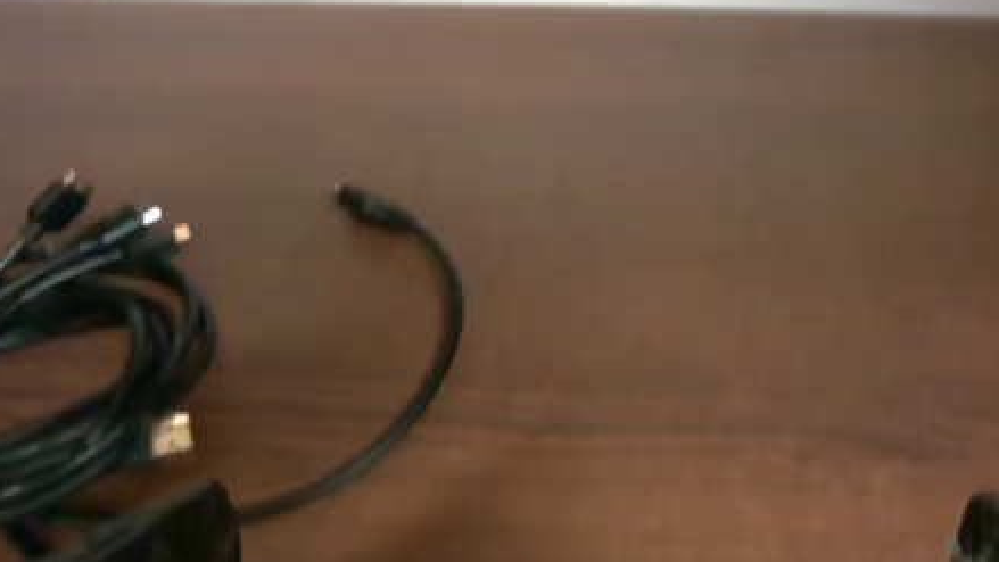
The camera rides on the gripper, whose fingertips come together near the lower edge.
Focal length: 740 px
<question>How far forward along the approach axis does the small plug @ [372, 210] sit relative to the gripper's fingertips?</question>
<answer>27.9 cm forward.</answer>
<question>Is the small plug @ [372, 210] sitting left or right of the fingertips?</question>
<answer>Left, I think.</answer>
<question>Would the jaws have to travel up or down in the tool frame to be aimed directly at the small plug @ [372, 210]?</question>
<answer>It's down in the gripper's frame.</answer>
